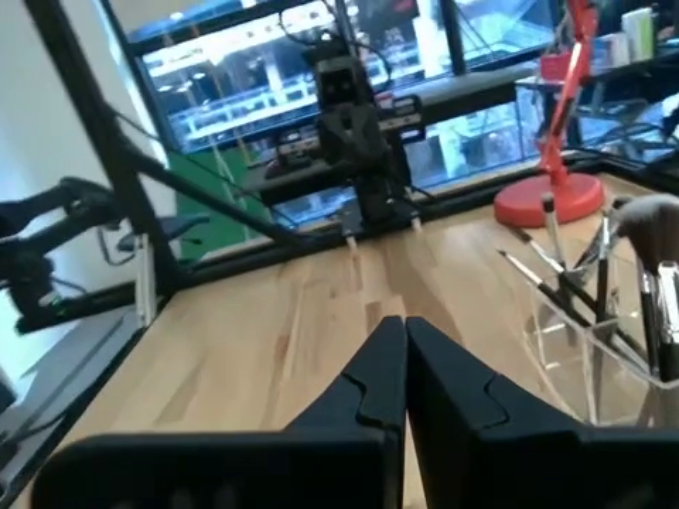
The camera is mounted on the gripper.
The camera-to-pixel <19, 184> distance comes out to 261.9 cm.
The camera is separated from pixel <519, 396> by 6.6 cm.
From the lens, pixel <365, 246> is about 71.7 cm away.
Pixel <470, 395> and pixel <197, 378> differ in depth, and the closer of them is pixel <470, 395>.
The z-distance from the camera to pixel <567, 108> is 61.6 cm.
